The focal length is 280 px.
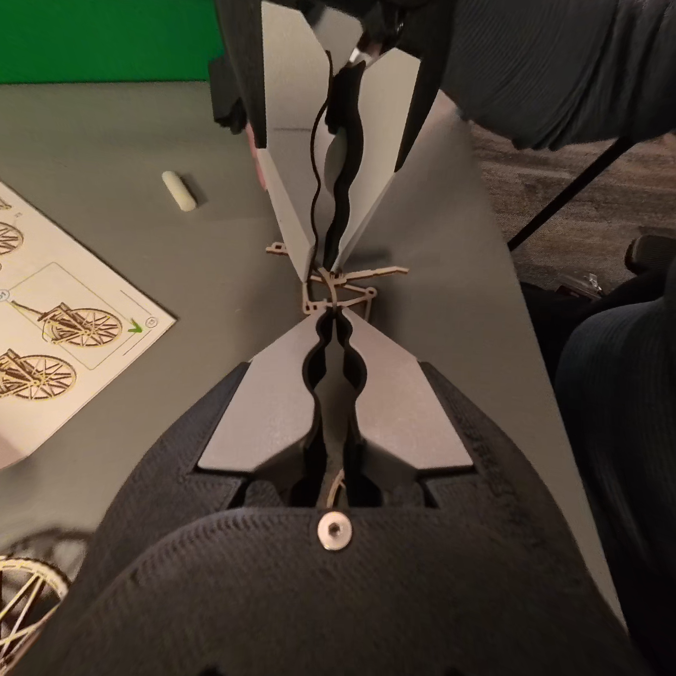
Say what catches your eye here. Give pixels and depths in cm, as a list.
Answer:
- open instruction booklet (73,311): 15.4 cm
- grey table (183,153): 20.1 cm
- thin curved wooden strip (333,292): 16.3 cm
- green box (110,36): 18.9 cm
- white peg (178,190): 18.1 cm

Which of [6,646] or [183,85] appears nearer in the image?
[6,646]

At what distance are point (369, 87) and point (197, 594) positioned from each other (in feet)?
0.528

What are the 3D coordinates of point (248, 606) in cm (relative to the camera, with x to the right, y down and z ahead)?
(-1.3, 4.0, 4.2)

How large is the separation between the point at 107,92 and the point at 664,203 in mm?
2201

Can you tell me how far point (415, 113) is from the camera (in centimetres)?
12.6

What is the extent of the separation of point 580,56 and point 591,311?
0.792ft

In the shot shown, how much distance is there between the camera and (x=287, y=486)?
0.071m

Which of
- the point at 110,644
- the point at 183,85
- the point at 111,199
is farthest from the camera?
the point at 183,85

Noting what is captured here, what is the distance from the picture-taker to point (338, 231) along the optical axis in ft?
0.467

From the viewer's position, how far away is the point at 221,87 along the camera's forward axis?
0.127 m

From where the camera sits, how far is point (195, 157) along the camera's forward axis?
0.202 m

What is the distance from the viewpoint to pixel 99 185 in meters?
0.183

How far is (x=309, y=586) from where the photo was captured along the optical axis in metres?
0.044

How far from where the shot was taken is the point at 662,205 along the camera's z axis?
4.573ft

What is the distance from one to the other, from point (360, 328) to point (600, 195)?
1.887 meters

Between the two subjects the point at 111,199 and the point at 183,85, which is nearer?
the point at 111,199

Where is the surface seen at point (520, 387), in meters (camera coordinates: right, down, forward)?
(0.116, 0.031, 0.179)
